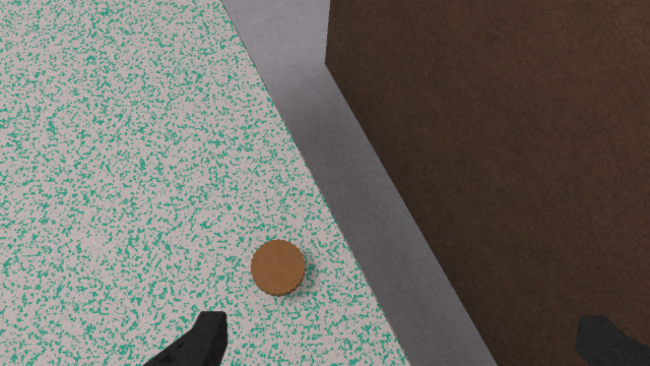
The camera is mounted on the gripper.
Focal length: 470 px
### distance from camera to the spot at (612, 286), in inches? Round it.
24 inches

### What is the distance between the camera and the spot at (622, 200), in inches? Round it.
21 inches

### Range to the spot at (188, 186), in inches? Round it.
18 inches

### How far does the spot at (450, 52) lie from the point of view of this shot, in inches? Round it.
28 inches

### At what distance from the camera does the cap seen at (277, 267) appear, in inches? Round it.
16 inches

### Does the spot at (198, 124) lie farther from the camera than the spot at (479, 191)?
no

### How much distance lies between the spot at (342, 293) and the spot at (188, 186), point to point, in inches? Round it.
7 inches

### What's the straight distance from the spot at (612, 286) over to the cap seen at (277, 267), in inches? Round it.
18 inches

